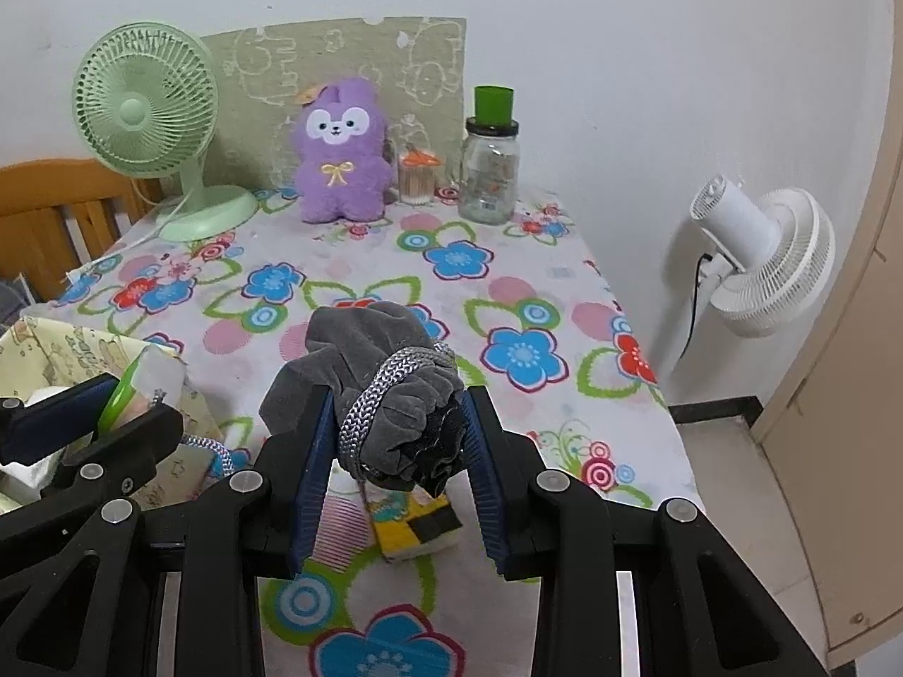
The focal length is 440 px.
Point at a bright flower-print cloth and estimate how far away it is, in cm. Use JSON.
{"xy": [430, 638], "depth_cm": 18.7}
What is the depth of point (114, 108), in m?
0.42
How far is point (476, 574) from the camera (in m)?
0.22
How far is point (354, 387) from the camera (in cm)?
11.6
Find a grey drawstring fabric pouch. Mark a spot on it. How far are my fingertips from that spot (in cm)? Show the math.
Where the fingertips would meet: at (401, 408), depth ~ 12.9 cm
Grey drawstring fabric pouch: at (407, 424), depth ~ 10.6 cm
Forward = object depth - fingertip depth = 10.6 - 12.9 = -2.3 cm
Right of the fingertips ~ 0.1 cm
Down from the fingertips ~ -0.2 cm
Distance = sqrt(forward**2 + right**2 + down**2) = sqrt((-2.3)**2 + 0.1**2 + (-0.2)**2) = 2.3 cm
